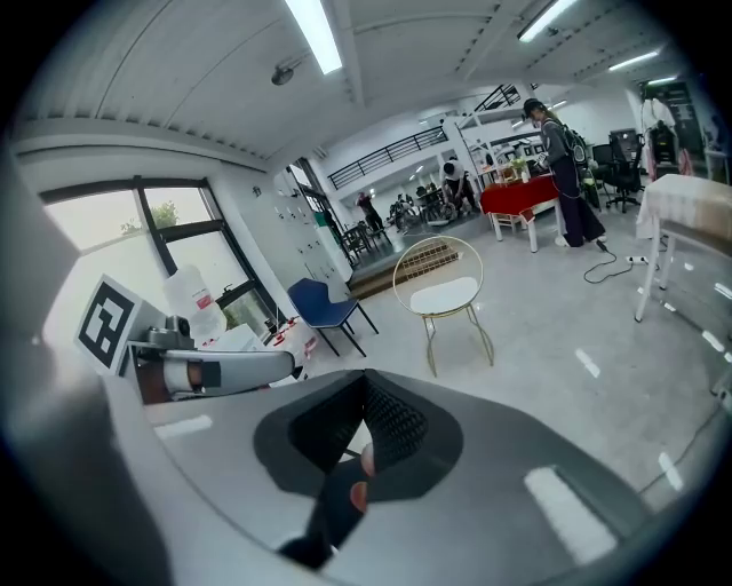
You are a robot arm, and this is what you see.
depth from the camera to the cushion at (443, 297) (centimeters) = 93.7
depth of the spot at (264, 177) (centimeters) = 241.5
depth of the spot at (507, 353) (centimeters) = 86.1
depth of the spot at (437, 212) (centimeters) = 405.2
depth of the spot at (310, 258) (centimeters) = 206.2
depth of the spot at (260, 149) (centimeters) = 204.0
